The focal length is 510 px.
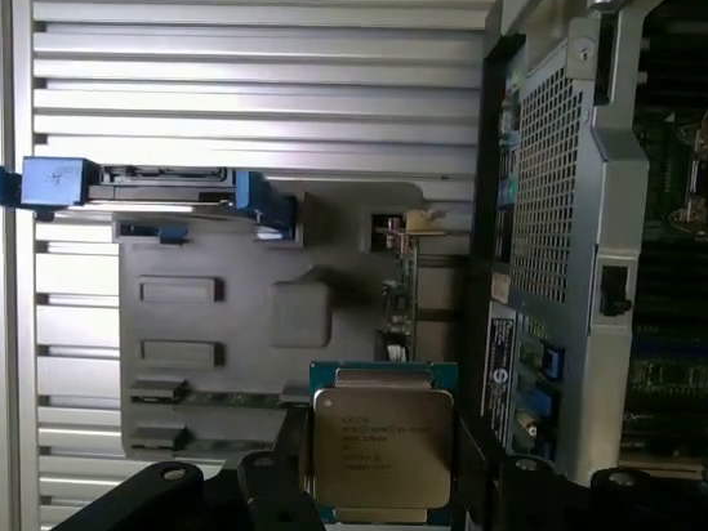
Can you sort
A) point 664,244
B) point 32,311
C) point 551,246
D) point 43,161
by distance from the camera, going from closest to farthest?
point 43,161
point 551,246
point 664,244
point 32,311

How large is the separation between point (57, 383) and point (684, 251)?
18.20 inches

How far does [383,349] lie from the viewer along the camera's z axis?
31.0 cm

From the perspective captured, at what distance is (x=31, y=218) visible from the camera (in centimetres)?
37.1

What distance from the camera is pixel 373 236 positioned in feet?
1.07

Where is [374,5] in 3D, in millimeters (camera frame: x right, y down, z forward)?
(14, -182, 359)

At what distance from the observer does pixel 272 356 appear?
366mm

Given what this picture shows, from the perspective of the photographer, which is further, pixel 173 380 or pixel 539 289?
pixel 173 380

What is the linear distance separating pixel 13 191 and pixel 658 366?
39.6 centimetres

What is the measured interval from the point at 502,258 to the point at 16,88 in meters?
0.37

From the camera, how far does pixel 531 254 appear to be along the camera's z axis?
27.2 cm

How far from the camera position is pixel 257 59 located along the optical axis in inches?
14.31

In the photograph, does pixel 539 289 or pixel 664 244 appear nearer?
pixel 539 289

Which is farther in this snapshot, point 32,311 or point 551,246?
point 32,311

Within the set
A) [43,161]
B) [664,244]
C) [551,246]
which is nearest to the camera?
[43,161]

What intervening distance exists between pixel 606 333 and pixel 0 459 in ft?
1.42

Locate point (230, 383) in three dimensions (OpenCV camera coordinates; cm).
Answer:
(-9.1, 8.7, 36.7)

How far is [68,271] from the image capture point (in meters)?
0.37

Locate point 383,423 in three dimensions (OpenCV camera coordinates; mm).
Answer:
(8, 42, 133)

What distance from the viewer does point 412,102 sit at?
0.36 m

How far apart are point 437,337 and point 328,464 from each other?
0.25 metres

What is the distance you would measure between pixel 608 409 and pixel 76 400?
1.198ft

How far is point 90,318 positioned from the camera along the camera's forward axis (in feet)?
1.23
